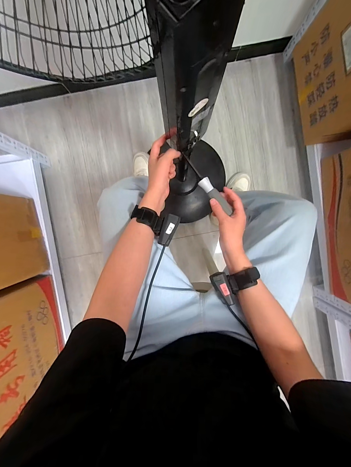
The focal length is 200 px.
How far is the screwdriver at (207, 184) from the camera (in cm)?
45.6
